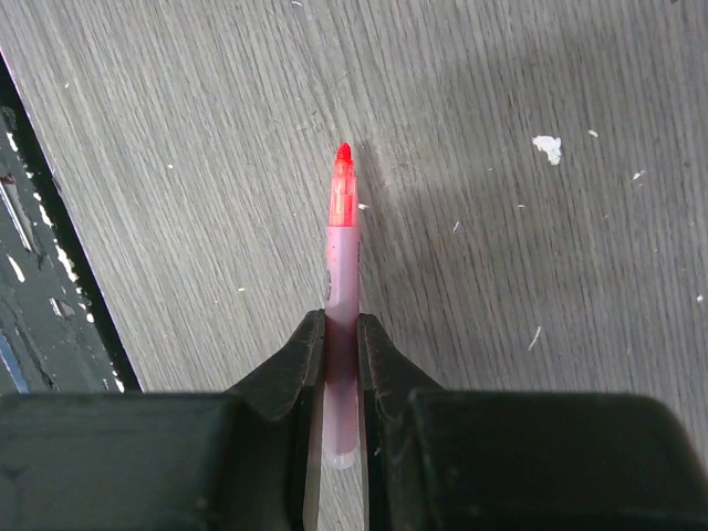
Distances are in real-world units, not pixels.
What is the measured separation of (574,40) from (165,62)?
0.450 feet

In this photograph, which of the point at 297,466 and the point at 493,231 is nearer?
the point at 297,466

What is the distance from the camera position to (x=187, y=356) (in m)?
0.192

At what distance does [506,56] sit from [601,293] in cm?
8.2

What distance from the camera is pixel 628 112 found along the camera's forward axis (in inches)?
5.00

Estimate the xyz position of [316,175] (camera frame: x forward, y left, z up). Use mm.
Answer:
(155, 11, 34)

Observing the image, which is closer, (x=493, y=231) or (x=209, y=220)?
(x=493, y=231)

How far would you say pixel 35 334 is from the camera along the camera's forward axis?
0.693ft

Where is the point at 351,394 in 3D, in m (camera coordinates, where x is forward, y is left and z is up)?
(0.138, -0.001, -0.039)

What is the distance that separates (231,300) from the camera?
0.585 feet

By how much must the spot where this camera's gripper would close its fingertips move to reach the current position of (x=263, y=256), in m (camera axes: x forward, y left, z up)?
(0.020, 0.031, 0.023)

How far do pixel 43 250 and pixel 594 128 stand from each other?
22.6cm

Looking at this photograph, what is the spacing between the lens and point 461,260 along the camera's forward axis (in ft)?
0.496

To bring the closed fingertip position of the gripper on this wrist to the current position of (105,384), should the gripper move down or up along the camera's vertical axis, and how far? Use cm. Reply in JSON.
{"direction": "down", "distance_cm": 3.8}

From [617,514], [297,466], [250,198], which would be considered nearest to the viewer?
[617,514]

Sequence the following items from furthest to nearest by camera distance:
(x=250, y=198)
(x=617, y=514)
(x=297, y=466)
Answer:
(x=250, y=198), (x=297, y=466), (x=617, y=514)

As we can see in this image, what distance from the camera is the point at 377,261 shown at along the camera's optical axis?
159 millimetres

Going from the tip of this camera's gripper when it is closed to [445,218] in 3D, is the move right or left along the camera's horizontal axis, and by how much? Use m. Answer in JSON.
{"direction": "right", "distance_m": 0.035}

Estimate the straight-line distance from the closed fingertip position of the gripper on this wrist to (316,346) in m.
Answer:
0.040

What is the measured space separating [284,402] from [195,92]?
0.424ft

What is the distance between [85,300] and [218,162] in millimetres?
97

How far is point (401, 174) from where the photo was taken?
14.8 centimetres

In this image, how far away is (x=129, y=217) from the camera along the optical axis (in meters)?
0.179

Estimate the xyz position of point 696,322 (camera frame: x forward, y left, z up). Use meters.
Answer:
(0.138, -0.112, -0.017)

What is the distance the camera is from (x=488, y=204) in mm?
144

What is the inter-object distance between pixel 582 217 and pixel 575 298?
0.090 ft
